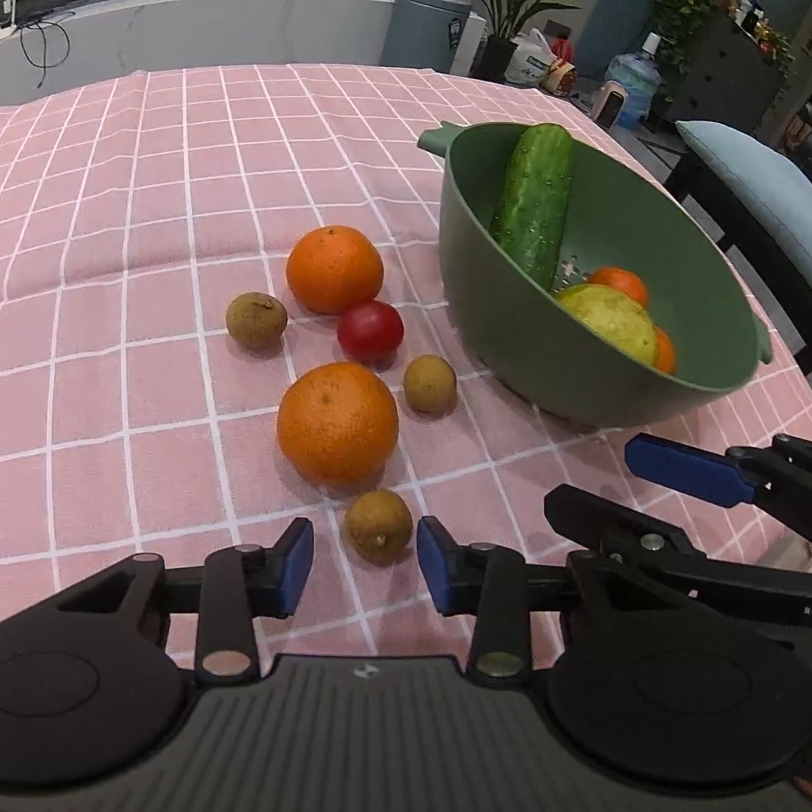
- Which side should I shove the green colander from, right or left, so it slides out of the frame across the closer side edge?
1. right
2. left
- 2
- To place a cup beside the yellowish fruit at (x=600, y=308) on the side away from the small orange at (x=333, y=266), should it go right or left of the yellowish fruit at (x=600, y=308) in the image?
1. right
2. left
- 1
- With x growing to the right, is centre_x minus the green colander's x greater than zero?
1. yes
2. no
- 2
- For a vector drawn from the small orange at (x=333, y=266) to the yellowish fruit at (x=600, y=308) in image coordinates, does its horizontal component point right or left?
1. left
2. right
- 2
